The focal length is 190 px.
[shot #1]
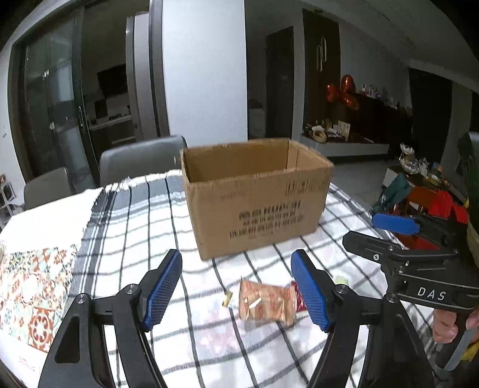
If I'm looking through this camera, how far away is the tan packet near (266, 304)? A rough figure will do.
The tan packet near (266, 304) sits about 0.2 m away.
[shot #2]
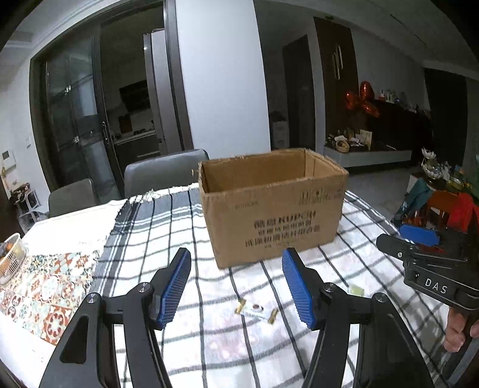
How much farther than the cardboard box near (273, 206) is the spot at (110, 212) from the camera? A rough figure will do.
About 0.3 m further away.
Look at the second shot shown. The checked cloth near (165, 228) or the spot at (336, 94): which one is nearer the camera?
The checked cloth near (165, 228) is the nearer one.
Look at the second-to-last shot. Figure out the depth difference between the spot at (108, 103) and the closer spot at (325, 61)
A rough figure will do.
My estimate is 0.7 m.
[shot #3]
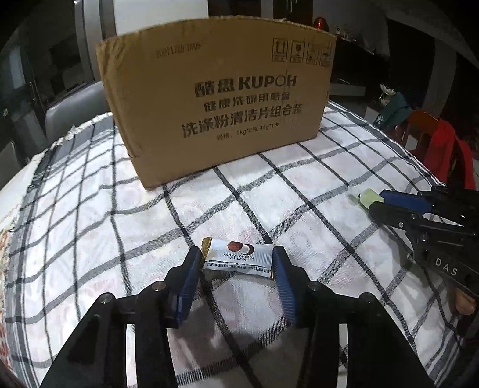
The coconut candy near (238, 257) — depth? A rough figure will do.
About 0.1 m from the camera.
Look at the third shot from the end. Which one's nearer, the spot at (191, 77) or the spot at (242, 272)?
The spot at (242, 272), I think.
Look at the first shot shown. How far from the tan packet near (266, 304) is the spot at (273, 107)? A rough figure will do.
roughly 3.4 m
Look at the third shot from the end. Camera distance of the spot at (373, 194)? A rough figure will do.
About 1.8 m from the camera.
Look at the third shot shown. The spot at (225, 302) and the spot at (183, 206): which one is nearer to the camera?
The closer one is the spot at (225, 302).
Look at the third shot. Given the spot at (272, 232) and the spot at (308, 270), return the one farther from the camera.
The spot at (272, 232), I'd say.
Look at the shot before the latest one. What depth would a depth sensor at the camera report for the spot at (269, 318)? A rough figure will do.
Close to 0.2 m.
